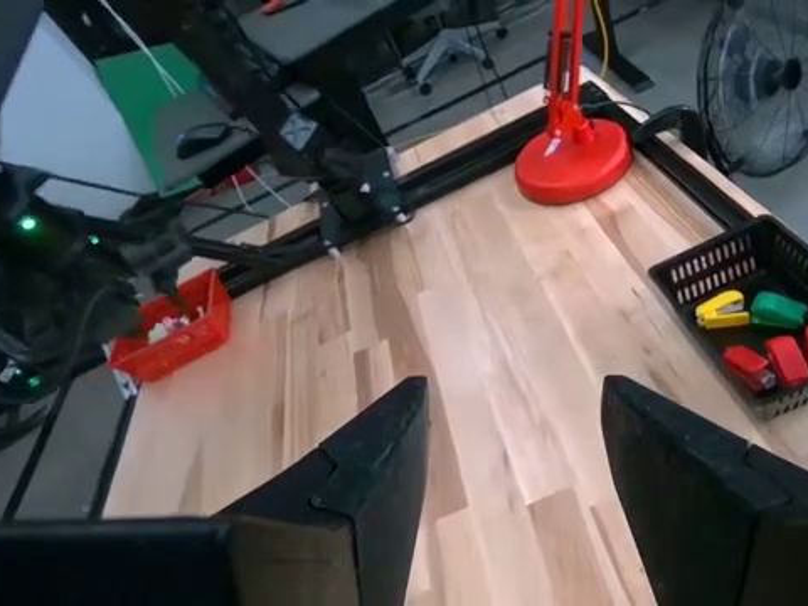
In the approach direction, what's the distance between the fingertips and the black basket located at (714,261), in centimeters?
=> ~35.5 cm
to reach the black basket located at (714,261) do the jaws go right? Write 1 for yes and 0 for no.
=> 1
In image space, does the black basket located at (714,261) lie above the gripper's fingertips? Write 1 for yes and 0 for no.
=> 1
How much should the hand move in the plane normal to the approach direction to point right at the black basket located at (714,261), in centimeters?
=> 19.7 cm to the right and 7.6 cm down
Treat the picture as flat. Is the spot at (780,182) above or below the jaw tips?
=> above
